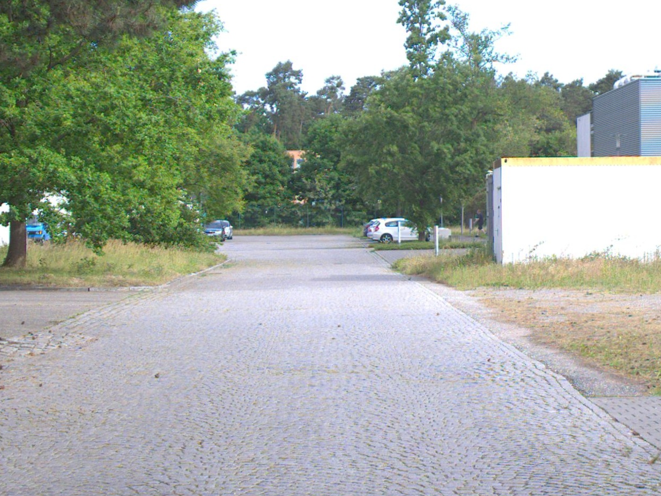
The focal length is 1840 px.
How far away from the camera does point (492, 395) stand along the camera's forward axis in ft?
50.7

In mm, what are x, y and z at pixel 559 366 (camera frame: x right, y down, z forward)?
(2259, 1158, 18059)

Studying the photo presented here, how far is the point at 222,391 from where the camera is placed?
16149 millimetres

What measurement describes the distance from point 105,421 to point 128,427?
42cm

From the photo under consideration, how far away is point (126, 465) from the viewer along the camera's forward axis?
11348 mm

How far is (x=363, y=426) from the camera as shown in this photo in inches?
522

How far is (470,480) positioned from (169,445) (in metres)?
2.53

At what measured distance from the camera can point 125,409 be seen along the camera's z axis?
14692 millimetres

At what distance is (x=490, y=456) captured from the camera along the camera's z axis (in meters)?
11.6

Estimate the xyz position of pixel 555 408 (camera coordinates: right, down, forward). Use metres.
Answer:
(1.78, 1.26, 14.52)

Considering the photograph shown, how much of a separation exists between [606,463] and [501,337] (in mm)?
11762

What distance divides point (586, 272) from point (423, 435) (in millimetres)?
26833

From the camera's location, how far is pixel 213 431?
510 inches

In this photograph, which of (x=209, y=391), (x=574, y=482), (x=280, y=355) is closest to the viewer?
(x=574, y=482)

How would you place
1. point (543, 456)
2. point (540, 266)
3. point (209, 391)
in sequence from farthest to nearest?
point (540, 266)
point (209, 391)
point (543, 456)

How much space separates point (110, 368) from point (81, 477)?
815cm

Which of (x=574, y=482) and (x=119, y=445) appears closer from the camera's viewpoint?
(x=574, y=482)

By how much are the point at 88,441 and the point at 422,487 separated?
10.3 ft

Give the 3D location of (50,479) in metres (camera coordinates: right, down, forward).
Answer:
(-1.63, 1.34, 10.76)

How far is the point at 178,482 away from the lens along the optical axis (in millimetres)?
10476

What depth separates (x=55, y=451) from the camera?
39.7ft
